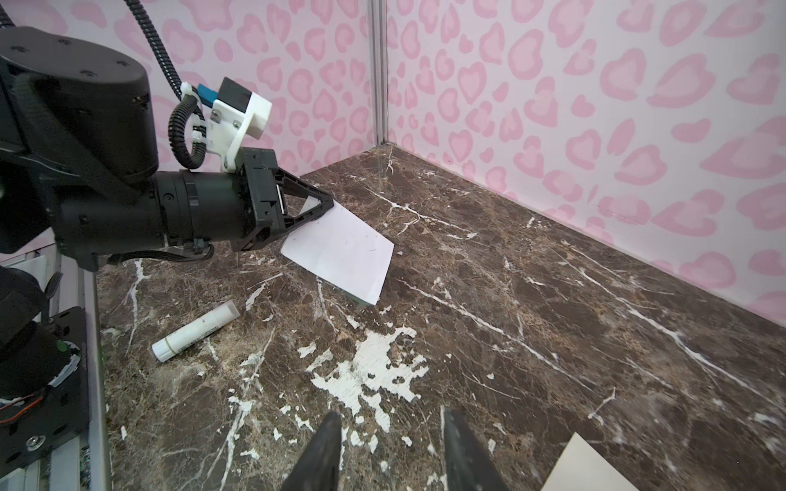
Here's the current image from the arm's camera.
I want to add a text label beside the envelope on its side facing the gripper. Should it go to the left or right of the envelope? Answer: left
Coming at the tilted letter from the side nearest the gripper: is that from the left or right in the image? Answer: right
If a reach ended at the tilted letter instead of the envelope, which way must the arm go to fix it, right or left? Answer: right
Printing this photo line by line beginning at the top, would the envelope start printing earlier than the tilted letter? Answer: no
